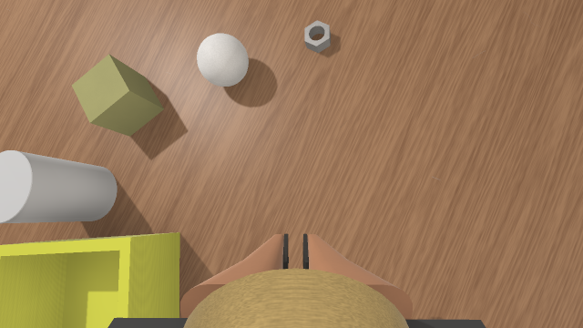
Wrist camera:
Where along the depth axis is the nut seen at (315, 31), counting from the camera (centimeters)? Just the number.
23.3
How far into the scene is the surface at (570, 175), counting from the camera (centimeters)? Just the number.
18.1
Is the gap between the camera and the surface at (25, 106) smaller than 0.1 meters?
nope
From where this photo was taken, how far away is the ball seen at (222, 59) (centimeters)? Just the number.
21.1
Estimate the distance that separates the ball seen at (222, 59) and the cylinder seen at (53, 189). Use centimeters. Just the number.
15.0
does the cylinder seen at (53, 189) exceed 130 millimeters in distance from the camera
yep
